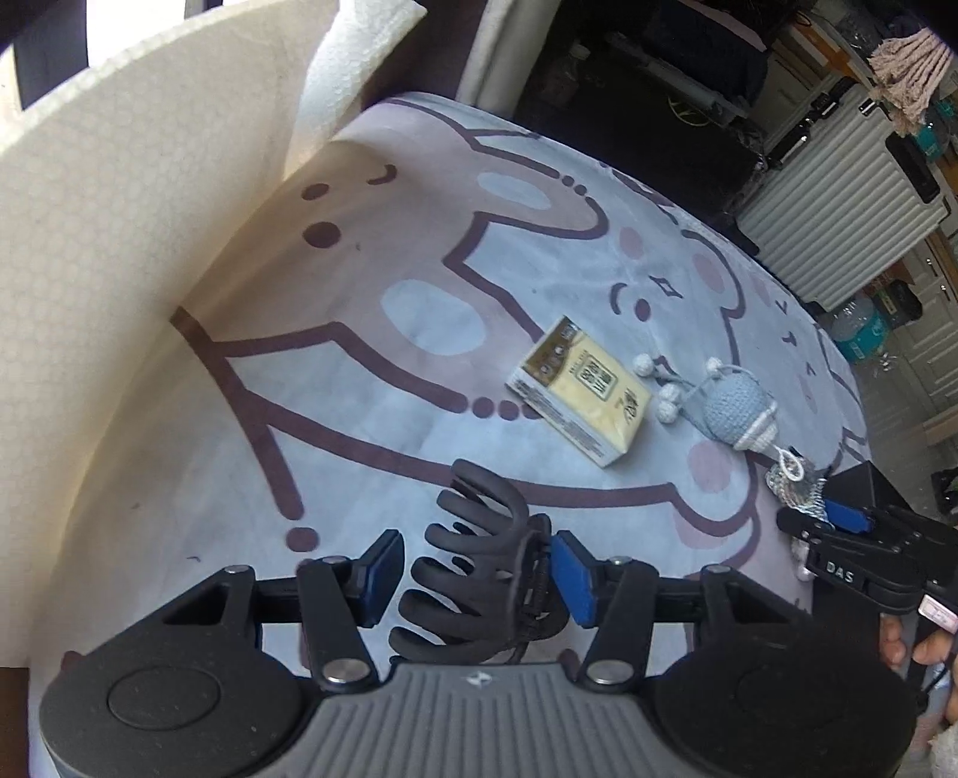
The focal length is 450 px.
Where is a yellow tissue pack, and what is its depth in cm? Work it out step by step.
Pixel: (570, 379)
Edges: (533, 348), (634, 436)
Size in pixels = sqrt((634 - 533)**2 + (436 - 348)**2) = 134 px
Actual size ~ 7.3 cm
Depth = focal length * actual size / size in pixels = 450 * 7.3 / 134 = 24.5 cm
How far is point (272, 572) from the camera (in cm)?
17.5
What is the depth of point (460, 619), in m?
0.144
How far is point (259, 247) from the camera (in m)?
0.237
